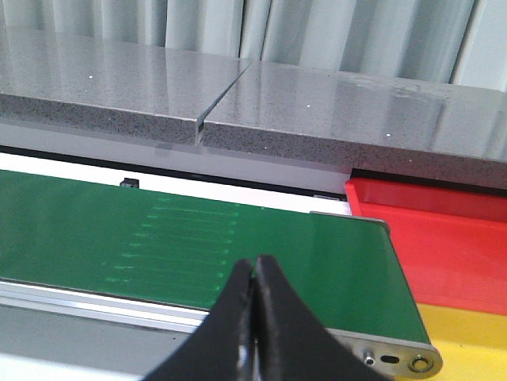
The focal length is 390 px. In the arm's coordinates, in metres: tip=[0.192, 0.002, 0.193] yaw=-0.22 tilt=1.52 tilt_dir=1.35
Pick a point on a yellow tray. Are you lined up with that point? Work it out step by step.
Yellow tray: at (469, 337)
Spot straight below the gripper: below the picture
Error right in the picture ≈ 0.202 m
Error up in the picture ≈ 0.169 m
Picture right, in the arm's axes = (cos(yaw), sin(yaw)) = (cos(-0.22), sin(-0.22)) = (0.976, -0.218)
Picture up, in the arm's axes = (-sin(yaw), cos(yaw)) = (0.218, 0.976)
Move = error right * picture right + error up * picture up = 0.202 * (0.976, -0.218) + 0.169 * (0.218, 0.976) = (0.234, 0.121) m
Goal = tip + move = (0.192, 0.002) + (0.234, 0.121) = (0.426, 0.123) m
Distance to move = sqrt(0.234^2 + 0.121^2) = 0.263 m
Lined up (within 0.02 m)? 0.263 >= 0.02, so no
